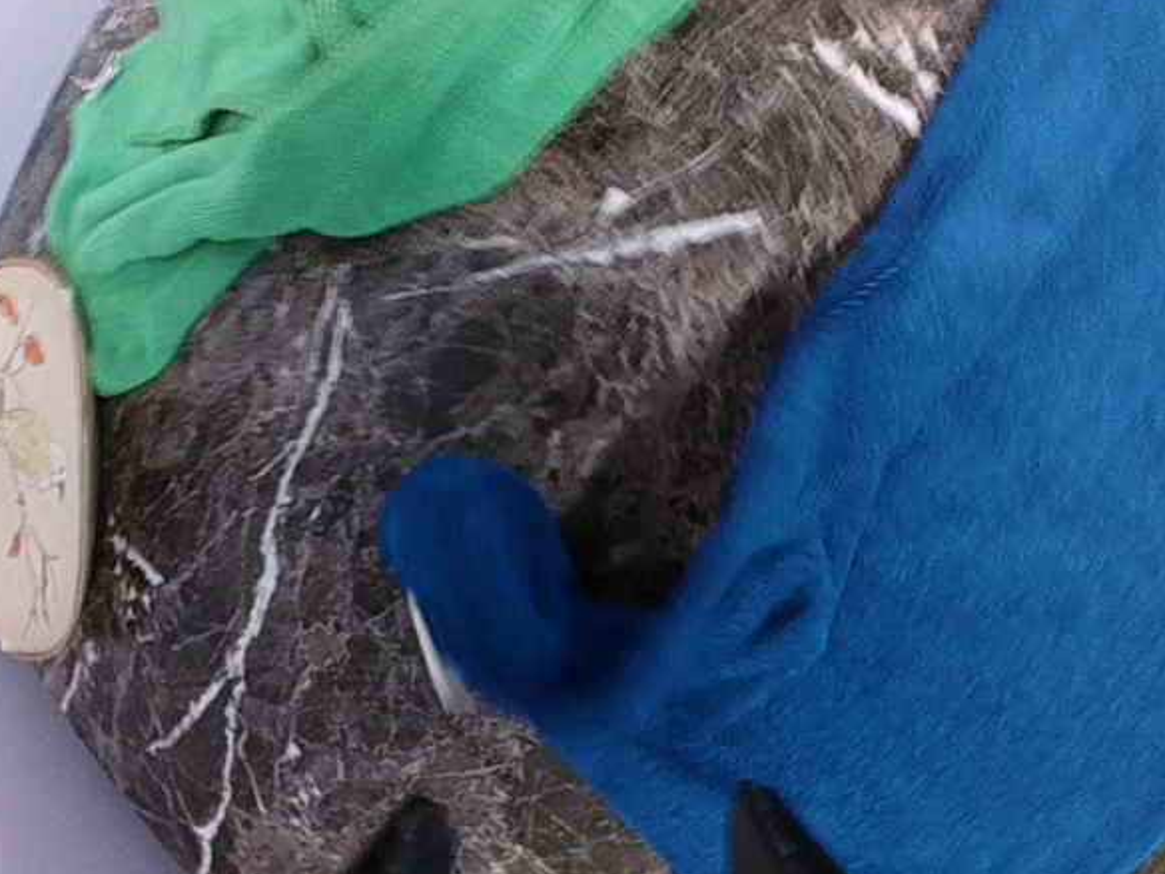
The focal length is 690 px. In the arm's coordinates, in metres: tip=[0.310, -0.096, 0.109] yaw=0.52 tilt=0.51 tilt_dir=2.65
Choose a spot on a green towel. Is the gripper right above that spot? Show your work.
Green towel: pixel (338, 108)
Spot straight below the gripper: (673, 680)
Gap right in the image ≈ -0.080 m
Gap up in the image ≈ 0.151 m
Image right, in the arm's axes = (cos(yaw), sin(yaw)) = (cos(0.52), sin(0.52)) = (0.868, 0.497)
Image up, in the arm's axes = (-sin(yaw), cos(yaw)) = (-0.497, 0.868)
Move = gap right × image right + gap up × image up = -0.080 × (0.868, 0.497) + 0.151 × (-0.497, 0.868) = (-0.144, 0.091) m
New position = tip + move = (0.310, -0.096) + (-0.144, 0.091) = (0.166, -0.005) m
Distance to move = √((-0.144)² + 0.091²) = 0.170 m
Lined up (within 0.02 m)? 0.170 ≥ 0.02, so no
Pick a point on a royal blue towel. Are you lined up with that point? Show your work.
Royal blue towel: pixel (944, 627)
Spot straight below the gripper: (673, 680)
Gap right in the image ≈ 0.072 m
Gap up in the image ≈ 0.008 m
Image right, in the arm's axes = (cos(yaw), sin(yaw)) = (cos(0.52), sin(0.52)) = (0.868, 0.497)
Image up, in the arm's axes = (-sin(yaw), cos(yaw)) = (-0.497, 0.868)
Move = gap right × image right + gap up × image up = 0.072 × (0.868, 0.497) + 0.008 × (-0.497, 0.868) = (0.059, 0.043) m
New position = tip + move = (0.310, -0.096) + (0.059, 0.043) = (0.369, -0.053) m
Distance to move = √(0.059² + 0.043²) = 0.073 m
Lined up (within 0.02 m)? 0.073 ≥ 0.02, so no
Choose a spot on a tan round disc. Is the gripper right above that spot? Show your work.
Tan round disc: pixel (22, 400)
Spot straight below the gripper: (673, 680)
Gap right in the image ≈ -0.313 m
Gap up in the image ≈ 0.092 m
Image right, in the arm's axes = (cos(yaw), sin(yaw)) = (cos(0.52), sin(0.52)) = (0.868, 0.497)
Image up, in the arm's axes = (-sin(yaw), cos(yaw)) = (-0.497, 0.868)
Move = gap right × image right + gap up × image up = -0.313 × (0.868, 0.497) + 0.092 × (-0.497, 0.868) = (-0.317, -0.076) m
New position = tip + move = (0.310, -0.096) + (-0.317, -0.076) = (-0.007, -0.172) m
Distance to move = √((-0.317)² + (-0.076)²) = 0.326 m
Lined up (within 0.02 m)? 0.326 ≥ 0.02, so no
